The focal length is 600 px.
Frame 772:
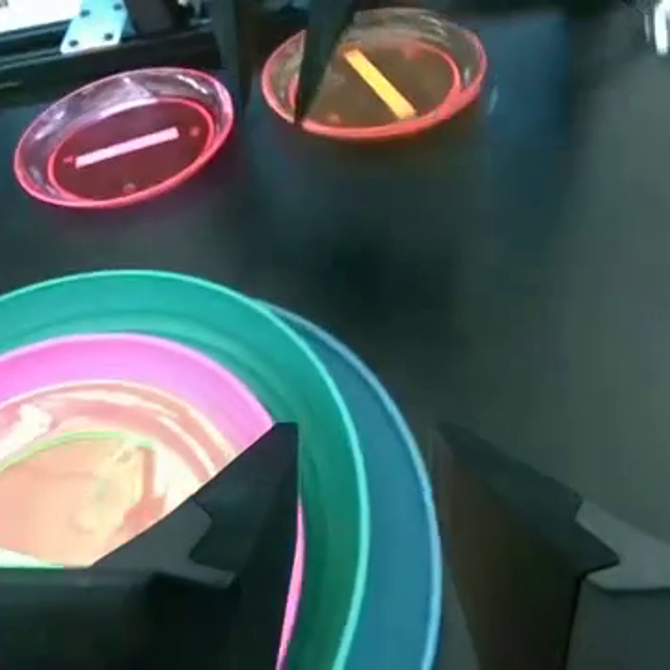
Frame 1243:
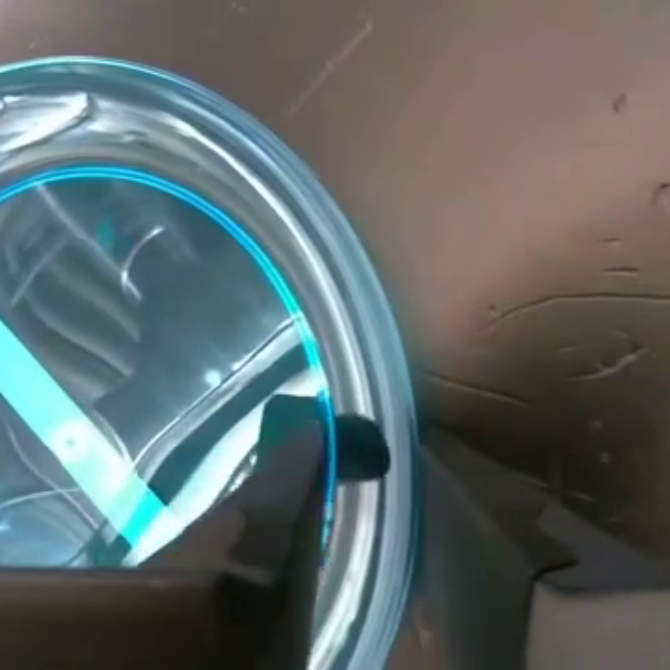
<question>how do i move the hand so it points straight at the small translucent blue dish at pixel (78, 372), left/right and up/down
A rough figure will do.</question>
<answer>left: 6 centimeters, up: 0 centimeters</answer>
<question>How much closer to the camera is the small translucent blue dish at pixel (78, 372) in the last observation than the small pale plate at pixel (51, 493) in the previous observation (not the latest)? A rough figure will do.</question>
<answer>11 centimeters</answer>
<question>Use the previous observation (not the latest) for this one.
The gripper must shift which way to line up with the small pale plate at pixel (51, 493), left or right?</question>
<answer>left</answer>
